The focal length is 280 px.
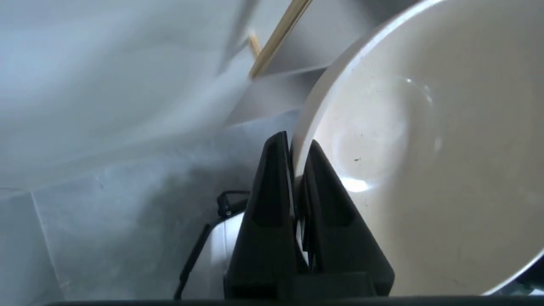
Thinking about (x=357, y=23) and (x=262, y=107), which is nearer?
(x=357, y=23)

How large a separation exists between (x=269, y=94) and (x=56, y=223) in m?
0.590

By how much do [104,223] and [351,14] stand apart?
70.9cm

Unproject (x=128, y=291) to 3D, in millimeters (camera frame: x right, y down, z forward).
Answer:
(-350, 330, 671)

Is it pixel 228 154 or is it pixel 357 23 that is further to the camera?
pixel 228 154

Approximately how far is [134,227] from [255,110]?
1.400 ft

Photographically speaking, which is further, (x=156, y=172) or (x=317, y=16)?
(x=156, y=172)

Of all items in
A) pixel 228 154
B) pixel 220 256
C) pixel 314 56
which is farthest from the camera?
pixel 228 154

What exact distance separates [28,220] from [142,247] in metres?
0.243

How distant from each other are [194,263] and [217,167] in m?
0.320

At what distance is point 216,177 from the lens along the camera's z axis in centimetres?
80.0

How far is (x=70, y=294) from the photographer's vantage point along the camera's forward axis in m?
0.627

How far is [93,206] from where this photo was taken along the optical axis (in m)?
0.669

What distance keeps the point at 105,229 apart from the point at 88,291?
14.6 centimetres

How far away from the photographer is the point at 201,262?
545 mm

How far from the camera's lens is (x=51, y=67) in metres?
0.208

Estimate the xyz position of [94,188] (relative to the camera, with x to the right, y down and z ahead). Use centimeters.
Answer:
(-43.6, 7.6, 67.6)

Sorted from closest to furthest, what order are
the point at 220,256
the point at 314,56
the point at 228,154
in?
the point at 314,56, the point at 220,256, the point at 228,154

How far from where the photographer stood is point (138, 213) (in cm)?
70.7

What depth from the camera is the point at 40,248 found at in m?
0.596

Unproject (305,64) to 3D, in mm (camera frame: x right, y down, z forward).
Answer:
(50, -136, 399)

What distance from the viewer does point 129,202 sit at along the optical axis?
27.67 inches

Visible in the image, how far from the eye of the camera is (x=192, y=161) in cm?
78.3
